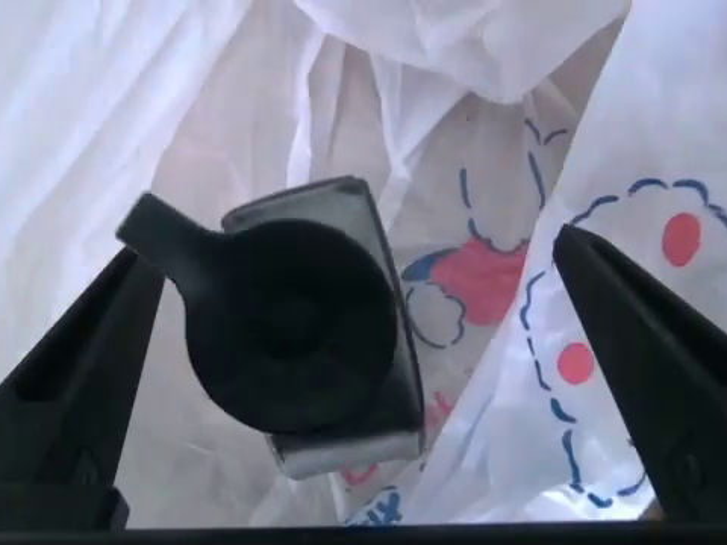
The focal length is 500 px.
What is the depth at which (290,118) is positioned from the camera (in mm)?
184

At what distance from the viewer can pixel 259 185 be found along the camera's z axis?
18.3cm

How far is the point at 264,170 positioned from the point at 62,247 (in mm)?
79

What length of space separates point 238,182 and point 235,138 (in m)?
0.02

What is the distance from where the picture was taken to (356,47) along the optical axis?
0.17m

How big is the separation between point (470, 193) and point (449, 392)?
7.0 centimetres

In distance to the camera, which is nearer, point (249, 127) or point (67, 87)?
point (67, 87)

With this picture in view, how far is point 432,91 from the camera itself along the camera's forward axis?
0.17m

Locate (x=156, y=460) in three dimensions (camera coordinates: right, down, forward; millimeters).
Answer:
(-75, 69, 173)

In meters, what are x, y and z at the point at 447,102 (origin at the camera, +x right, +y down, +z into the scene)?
(0.028, -0.058, 0.170)

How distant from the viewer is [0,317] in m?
0.16

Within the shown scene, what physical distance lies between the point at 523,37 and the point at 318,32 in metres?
0.07

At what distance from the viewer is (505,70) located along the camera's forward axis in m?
0.15

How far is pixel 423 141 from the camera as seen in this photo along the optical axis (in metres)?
0.18

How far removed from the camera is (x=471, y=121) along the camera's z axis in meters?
0.17

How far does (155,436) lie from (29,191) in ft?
0.32

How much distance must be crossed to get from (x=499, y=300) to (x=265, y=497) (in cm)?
10.5

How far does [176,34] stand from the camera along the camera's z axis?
16.0 cm

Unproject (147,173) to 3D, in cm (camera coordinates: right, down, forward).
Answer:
(-8.0, -3.7, 17.6)
